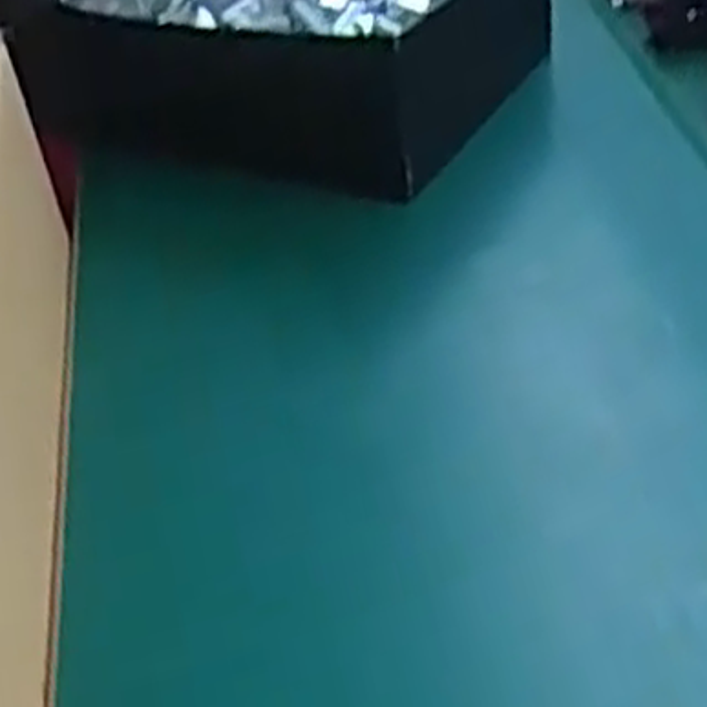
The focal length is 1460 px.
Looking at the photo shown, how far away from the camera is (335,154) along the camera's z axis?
686 mm

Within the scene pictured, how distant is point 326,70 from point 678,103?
21.6 cm

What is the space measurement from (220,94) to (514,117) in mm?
158

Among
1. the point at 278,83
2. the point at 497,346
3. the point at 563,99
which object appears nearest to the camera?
the point at 497,346

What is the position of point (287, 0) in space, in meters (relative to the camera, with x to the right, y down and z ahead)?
(-0.032, -0.172, 0.702)

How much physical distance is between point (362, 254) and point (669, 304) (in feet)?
0.455

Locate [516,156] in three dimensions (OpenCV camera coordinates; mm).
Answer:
(80, -97, 715)

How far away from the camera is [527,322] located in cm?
60.8

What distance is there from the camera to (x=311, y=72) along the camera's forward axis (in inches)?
25.80

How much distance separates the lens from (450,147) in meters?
0.703

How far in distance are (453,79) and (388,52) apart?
62mm

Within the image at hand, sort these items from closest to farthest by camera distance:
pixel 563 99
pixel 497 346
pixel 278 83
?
pixel 497 346 < pixel 278 83 < pixel 563 99

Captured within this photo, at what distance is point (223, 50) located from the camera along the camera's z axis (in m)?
0.663

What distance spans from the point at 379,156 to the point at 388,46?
0.051 metres

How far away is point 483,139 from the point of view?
0.721m

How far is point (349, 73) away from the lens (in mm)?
647

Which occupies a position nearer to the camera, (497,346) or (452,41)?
(497,346)

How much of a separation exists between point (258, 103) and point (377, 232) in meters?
0.086

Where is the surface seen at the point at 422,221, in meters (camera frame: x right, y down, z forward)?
(0.032, -0.060, 0.666)

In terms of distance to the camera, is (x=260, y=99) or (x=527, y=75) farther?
(x=527, y=75)

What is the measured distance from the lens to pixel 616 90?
31.37 inches

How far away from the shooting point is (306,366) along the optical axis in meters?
0.646

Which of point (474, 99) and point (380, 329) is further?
point (474, 99)
